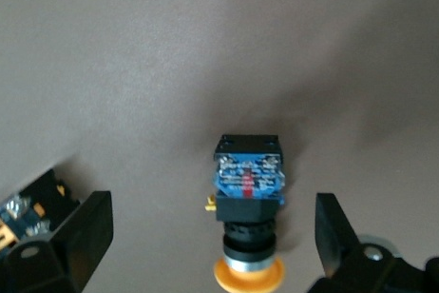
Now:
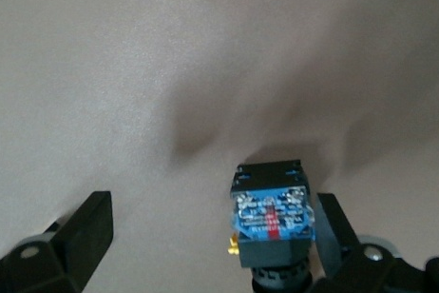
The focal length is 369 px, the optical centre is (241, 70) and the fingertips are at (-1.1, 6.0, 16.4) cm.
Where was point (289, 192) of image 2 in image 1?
[265, 158]
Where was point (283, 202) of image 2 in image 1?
[259, 166]
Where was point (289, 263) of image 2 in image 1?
[258, 220]
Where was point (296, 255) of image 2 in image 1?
[265, 214]
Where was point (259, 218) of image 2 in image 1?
[237, 178]
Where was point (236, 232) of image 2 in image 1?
[214, 191]
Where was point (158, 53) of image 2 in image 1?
[164, 26]
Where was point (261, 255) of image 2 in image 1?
[235, 211]
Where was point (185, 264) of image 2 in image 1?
[165, 219]
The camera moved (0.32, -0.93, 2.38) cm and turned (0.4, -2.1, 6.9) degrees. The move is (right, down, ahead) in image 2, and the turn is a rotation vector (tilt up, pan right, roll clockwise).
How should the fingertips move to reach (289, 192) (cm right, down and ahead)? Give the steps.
Same point in image 1: (265, 158)
Lens distortion: small
Corrected for the turn = (265, 158) rotated by (-0.4, 2.1, -6.9) degrees = (289, 157)
Parallax in y = 157 - 192 = -35 px
Pixels from centre = 157 - 70 = 87 px
Depth = (focal length · move down - pixels from centre · move ahead) / parallax = (369 · (-0.93) - 87 · 2.38) / (-35) = (-343.17 - 207.06) / (-35) = -550.23 / (-35) = 15.7 cm
Right of the camera = (x - centre x) · depth / focal length = (289 - 241) · 15.7 / 369 = 2.0 cm
Down from the camera = (y - centre y) · depth / focal length = (192 - 70) · 15.7 / 369 = 5.2 cm
From the fingertips = (right, down, depth) - fingertips = (2.0, 5.2, 15.7) - (-1.1, 6.0, 16.4) = (3.1, -0.8, -0.7) cm
Between the fingers? maybe
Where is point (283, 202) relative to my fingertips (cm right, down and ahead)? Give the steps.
Same point in image 1: (259, 166)
Lens distortion: small
Corrected for the turn = (259, 166) rotated by (-0.4, 2.1, -6.9) degrees = (284, 165)
Parallax in y = 165 - 202 = -37 px
Pixels from centre = 165 - 70 = 95 px
Depth = (focal length · move down - pixels from centre · move ahead) / parallax = (369 · (-0.93) - 95 · 2.38) / (-37) = (-343.17 - 226.1) / (-37) = -569.27 / (-37) = 15.4 cm
Right of the camera = (x - centre x) · depth / focal length = (283 - 241) · 15.4 / 369 = 1.8 cm
Down from the camera = (y - centre y) · depth / focal length = (202 - 70) · 15.4 / 369 = 5.5 cm
From the fingertips = (right, down, depth) - fingertips = (1.8, 5.5, 15.4) - (-1.1, 6.0, 16.4) = (2.9, -0.5, -1.0) cm
Between the fingers? maybe
